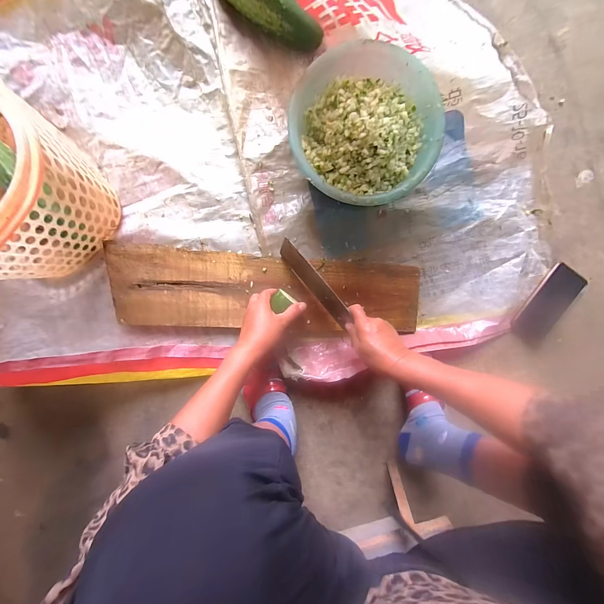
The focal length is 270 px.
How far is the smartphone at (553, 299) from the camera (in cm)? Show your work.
Edge pixels: (574, 270), (519, 339)
Real size parallel to the image plane ≈ 18.5 cm
Apparent size = sqrt((574 - 519)^2 + (339 - 270)^2) = 88 px
Depth = focal length * real size / apparent size = 270 * 18.5 / 88 = 56.8 cm
